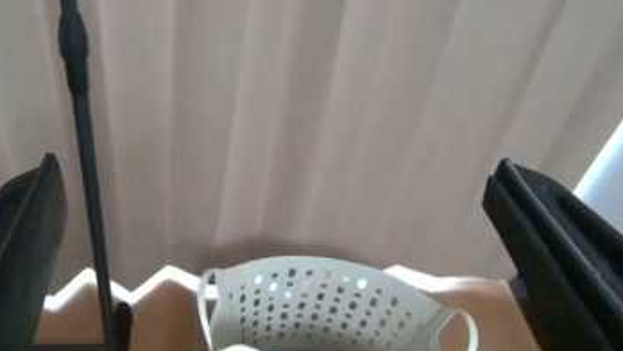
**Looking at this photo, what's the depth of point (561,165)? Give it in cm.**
131 cm

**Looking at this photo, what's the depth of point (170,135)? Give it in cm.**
112 cm

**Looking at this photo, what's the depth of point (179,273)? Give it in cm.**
139 cm

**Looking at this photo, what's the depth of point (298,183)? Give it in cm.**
121 cm

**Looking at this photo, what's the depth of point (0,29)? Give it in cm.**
88 cm

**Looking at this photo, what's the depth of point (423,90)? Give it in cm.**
110 cm

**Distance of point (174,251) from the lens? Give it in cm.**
134 cm

